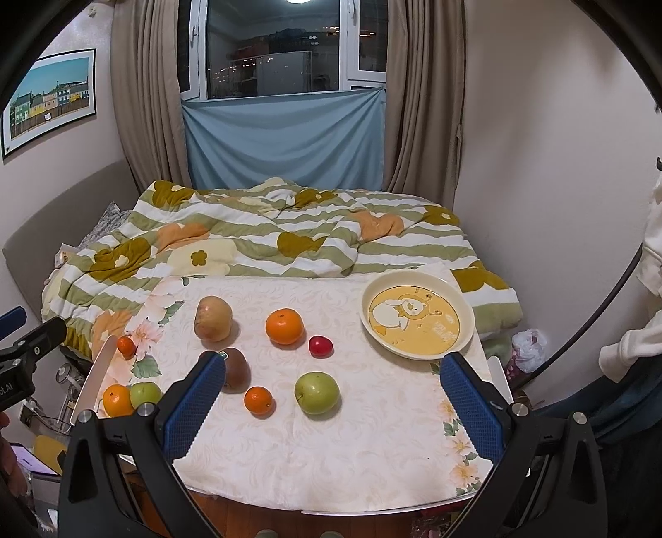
nearer the camera, pixel x=399, y=149 or pixel x=278, y=491: pixel x=278, y=491
pixel x=259, y=196 depth (centimetres): 124.6
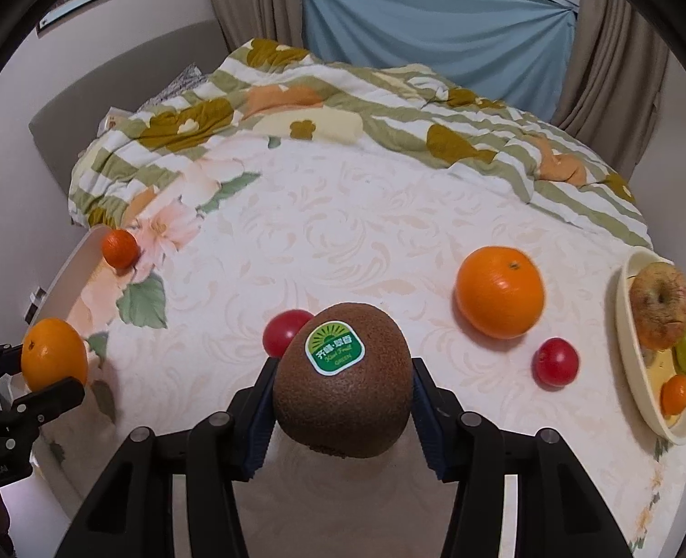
nearer the camera, pixel x=541, y=210 or pixel x=421, y=463: pixel x=421, y=463
pixel x=376, y=185 depth (centimetres): 24.0
